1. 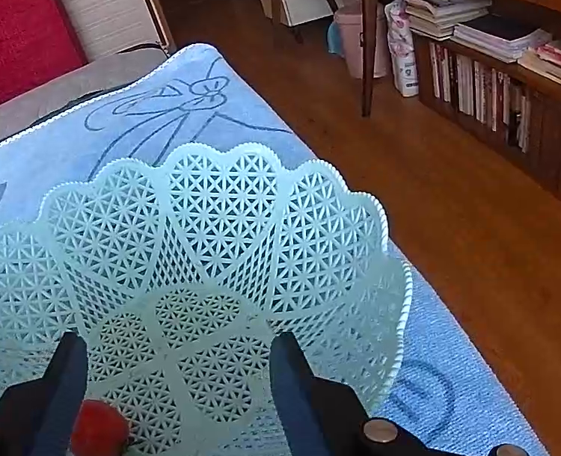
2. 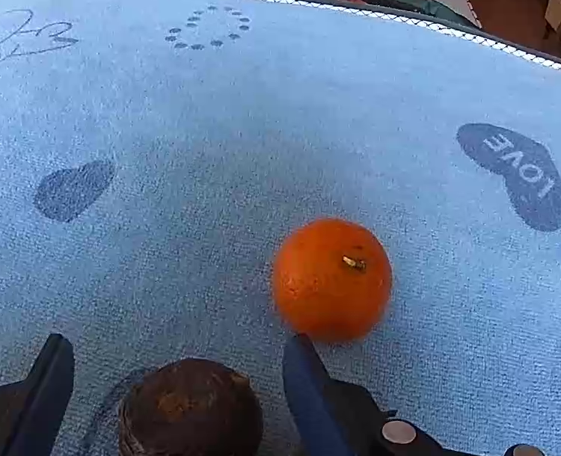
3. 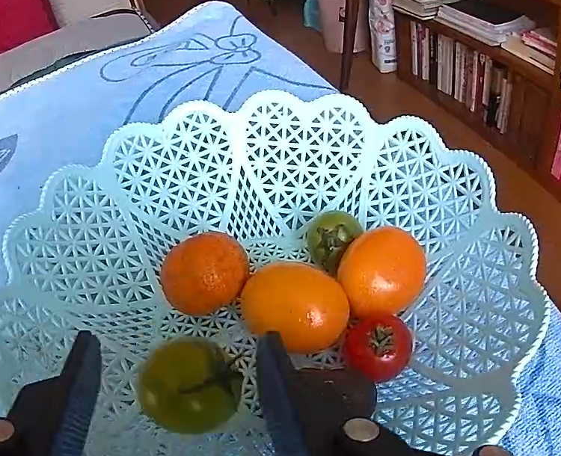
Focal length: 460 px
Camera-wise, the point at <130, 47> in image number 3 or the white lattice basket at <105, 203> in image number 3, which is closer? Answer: The white lattice basket at <105, 203> in image number 3
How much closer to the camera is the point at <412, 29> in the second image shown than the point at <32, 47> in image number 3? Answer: 1.49 meters
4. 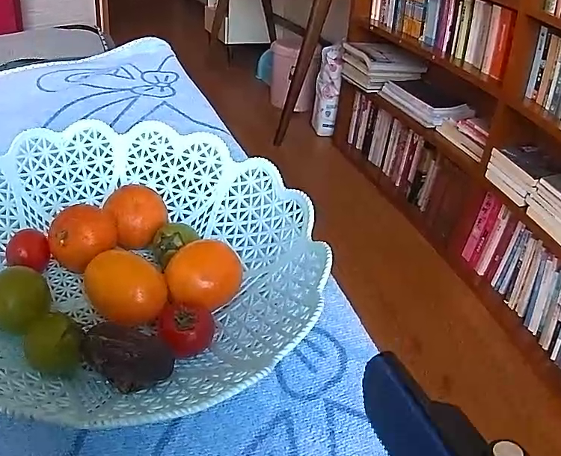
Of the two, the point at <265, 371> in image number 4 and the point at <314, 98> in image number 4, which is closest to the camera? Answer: The point at <265, 371> in image number 4
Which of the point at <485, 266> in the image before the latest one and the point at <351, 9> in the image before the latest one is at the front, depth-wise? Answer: The point at <485, 266> in the image before the latest one
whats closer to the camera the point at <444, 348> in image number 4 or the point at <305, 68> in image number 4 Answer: The point at <444, 348> in image number 4
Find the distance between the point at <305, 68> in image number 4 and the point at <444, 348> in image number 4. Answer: 1.20 meters
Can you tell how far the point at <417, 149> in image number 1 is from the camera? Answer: 1.61 meters
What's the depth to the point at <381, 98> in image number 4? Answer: 1.69 meters
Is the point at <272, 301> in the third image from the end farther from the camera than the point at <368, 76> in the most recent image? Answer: No
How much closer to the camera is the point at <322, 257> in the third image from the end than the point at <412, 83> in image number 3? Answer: 1.69 meters
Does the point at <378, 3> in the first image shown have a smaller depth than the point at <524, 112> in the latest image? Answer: No
